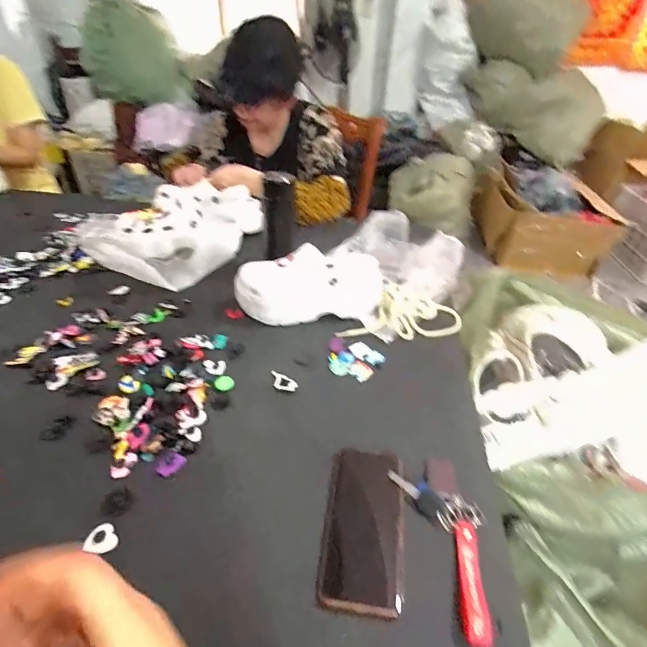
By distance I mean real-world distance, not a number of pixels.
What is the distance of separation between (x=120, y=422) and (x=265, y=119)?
0.86 metres

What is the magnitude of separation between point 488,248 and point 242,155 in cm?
180.5

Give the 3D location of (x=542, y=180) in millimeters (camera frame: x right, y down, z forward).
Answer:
(1347, -878, 2405)

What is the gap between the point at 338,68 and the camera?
2301 mm

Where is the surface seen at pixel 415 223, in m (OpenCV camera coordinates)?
(0.606, -0.661, 2.587)

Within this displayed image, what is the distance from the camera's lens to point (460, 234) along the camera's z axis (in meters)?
2.60

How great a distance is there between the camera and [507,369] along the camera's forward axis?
617 millimetres

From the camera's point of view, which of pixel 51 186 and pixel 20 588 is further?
pixel 51 186

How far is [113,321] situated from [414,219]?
227.6 cm

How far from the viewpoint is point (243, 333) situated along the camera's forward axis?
2.119 ft

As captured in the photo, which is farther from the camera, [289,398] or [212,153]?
[212,153]

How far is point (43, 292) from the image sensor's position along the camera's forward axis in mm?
734

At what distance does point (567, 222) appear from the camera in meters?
2.24

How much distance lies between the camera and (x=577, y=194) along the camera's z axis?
7.284ft

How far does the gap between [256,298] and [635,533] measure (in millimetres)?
632

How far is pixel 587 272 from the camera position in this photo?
2248 millimetres

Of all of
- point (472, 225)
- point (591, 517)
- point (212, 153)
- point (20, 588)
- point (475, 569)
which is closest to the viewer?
point (20, 588)

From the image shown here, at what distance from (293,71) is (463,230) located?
1942mm

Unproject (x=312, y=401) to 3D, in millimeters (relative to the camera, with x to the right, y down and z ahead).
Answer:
(-15, 108, 543)

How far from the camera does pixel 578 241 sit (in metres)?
2.21

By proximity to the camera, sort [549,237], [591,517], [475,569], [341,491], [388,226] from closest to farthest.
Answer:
[475,569] < [341,491] < [591,517] < [388,226] < [549,237]

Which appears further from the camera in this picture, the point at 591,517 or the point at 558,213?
the point at 558,213

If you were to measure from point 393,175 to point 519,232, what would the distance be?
863 millimetres
